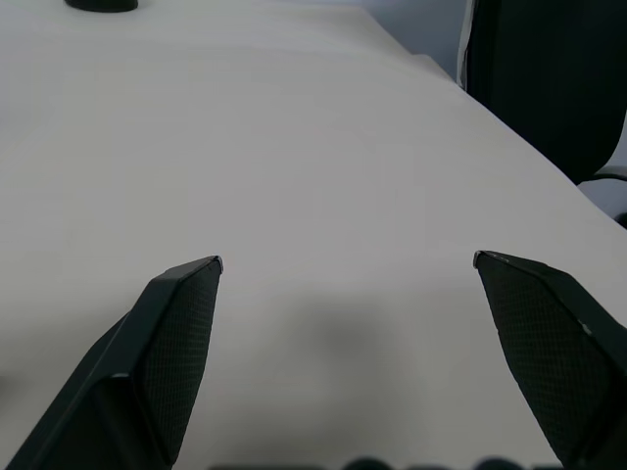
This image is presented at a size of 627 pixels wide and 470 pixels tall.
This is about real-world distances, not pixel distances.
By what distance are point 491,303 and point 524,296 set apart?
0.72 inches

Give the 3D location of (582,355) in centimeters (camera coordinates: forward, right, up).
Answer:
(6.4, 4.6, -2.0)

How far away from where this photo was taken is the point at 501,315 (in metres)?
0.091

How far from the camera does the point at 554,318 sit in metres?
0.070

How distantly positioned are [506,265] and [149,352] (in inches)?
2.99

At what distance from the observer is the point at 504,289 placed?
89mm

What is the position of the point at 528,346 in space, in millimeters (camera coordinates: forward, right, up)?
(79, 45, -23)

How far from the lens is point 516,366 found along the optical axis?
0.084 metres

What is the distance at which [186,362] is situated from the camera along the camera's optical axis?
0.078 metres

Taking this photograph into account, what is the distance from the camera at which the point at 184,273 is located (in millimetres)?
81

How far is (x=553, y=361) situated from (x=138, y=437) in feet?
0.245

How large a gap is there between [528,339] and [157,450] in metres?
0.074

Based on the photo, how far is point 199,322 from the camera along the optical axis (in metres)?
0.086

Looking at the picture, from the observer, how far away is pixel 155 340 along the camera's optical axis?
64 millimetres

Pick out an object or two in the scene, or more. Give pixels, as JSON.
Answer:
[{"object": "dark chair", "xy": [548, 78]}]
